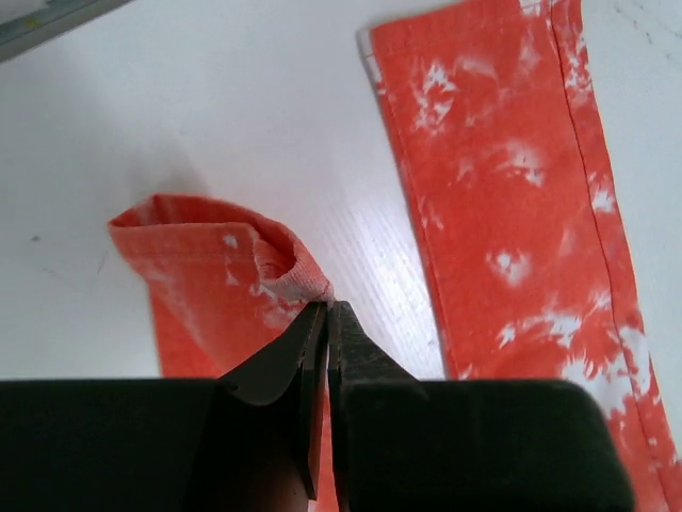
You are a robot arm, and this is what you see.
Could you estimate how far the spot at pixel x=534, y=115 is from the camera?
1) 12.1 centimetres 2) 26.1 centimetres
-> 2
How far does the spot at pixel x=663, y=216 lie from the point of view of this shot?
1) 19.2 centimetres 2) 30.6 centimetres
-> 2
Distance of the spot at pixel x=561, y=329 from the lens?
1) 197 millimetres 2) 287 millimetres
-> 2
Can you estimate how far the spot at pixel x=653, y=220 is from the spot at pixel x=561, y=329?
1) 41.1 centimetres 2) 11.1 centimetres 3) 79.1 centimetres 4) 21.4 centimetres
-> 2
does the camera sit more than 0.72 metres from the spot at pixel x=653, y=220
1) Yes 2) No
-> 2
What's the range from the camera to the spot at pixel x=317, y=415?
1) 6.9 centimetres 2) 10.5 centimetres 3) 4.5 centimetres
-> 2
